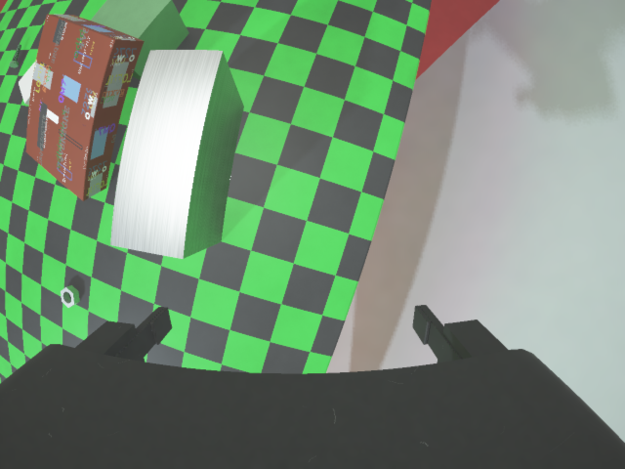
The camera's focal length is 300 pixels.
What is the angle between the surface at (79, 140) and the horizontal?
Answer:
Around 28 deg.
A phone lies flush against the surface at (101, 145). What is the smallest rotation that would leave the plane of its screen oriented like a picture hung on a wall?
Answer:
Around 0 deg.
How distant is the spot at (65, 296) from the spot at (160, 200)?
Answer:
Around 21.0 cm.
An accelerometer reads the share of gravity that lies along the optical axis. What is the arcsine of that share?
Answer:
Around 84 deg.
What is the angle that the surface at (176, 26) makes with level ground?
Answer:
Around 90 deg.
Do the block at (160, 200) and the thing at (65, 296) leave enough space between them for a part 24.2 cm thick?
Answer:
No.
